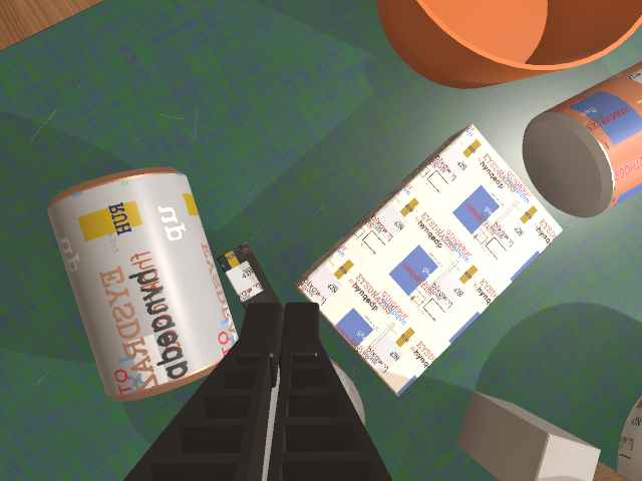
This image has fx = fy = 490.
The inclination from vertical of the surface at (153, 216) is 61 deg.
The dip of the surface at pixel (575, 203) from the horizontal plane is 90 deg.
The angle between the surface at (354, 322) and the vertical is 90 deg.
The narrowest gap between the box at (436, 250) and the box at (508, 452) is 4.8 cm.
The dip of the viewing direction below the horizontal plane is 81 deg.
